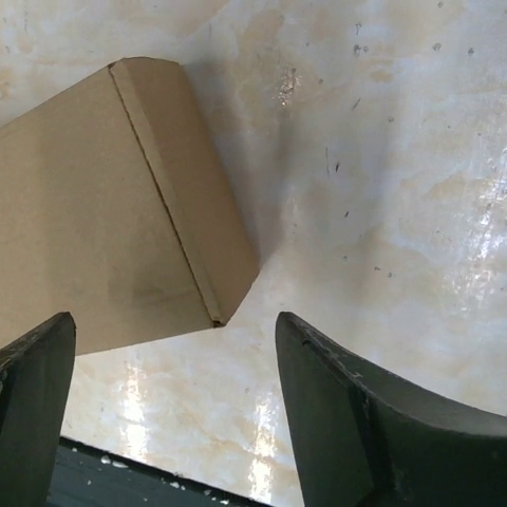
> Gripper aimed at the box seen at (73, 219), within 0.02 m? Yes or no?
no
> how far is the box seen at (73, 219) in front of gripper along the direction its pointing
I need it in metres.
0.034 m
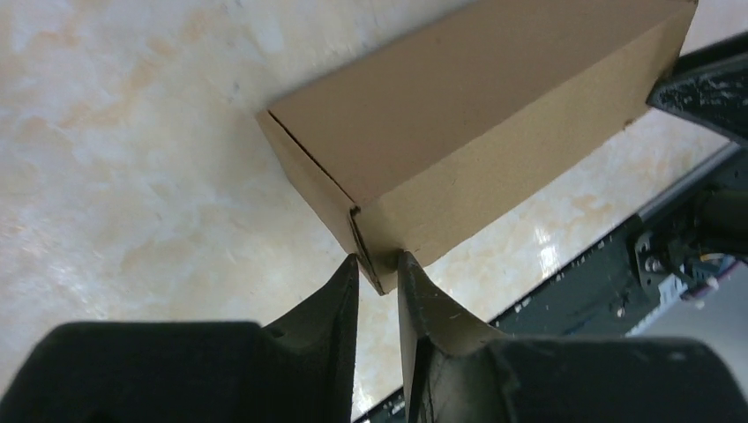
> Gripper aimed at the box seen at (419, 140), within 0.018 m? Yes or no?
no
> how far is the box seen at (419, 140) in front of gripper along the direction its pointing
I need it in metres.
0.029 m
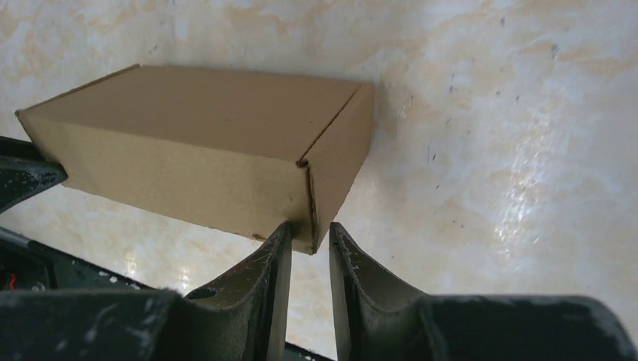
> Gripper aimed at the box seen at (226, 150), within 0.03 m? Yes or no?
no
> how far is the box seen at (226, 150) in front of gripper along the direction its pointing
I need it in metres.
0.017 m
